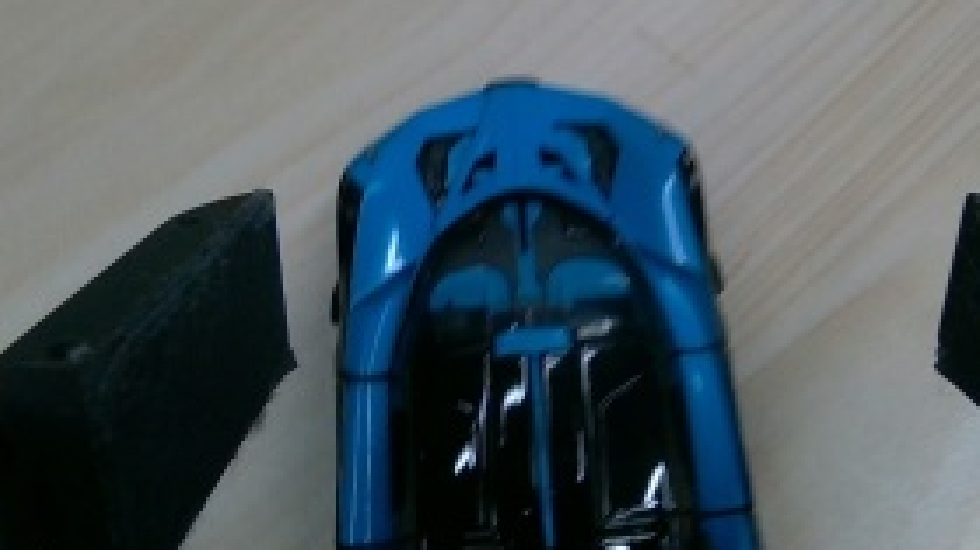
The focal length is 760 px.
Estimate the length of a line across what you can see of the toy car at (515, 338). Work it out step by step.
Real size: about 6.1 cm
Opposite edges: (341, 338), (722, 338)
Size in pixels = 722 - 341 = 381 px
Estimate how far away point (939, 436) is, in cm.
14.0
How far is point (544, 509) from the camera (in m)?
0.10
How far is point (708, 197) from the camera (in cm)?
16.5
